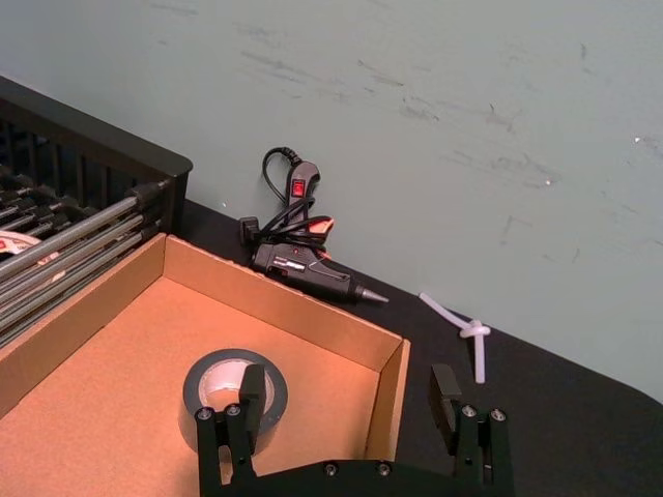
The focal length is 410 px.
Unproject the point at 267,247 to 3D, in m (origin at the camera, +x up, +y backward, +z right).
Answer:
(0.006, -0.348, -0.057)

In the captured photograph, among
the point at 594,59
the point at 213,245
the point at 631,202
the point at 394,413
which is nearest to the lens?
the point at 394,413

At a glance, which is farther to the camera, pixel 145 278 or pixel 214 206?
pixel 214 206

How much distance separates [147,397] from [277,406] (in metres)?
0.079

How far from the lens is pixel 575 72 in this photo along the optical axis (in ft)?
0.921

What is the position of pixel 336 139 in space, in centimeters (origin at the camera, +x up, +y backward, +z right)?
(10.0, -35.2, 0.2)

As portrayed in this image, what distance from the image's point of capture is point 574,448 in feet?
1.017

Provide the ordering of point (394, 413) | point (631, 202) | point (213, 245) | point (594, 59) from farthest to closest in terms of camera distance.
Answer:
point (213, 245) > point (631, 202) > point (594, 59) > point (394, 413)

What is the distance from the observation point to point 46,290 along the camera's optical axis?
219mm

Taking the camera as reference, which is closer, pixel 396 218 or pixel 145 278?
pixel 145 278

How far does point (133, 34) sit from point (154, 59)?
0.090 ft

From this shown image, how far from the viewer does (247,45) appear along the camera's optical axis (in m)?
0.336

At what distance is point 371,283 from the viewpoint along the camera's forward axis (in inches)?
15.92

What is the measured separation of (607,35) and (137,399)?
1.232 feet

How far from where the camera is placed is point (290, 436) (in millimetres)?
249

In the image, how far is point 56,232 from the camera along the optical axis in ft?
1.041

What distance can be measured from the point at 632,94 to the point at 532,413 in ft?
0.813

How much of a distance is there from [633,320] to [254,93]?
39.0cm

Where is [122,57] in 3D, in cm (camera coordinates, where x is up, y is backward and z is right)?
(18.3, -37.5, -19.6)

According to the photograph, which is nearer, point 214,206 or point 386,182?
point 386,182

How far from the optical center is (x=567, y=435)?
319 mm

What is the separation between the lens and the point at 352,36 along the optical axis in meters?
0.310

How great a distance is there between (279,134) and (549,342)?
0.324 meters
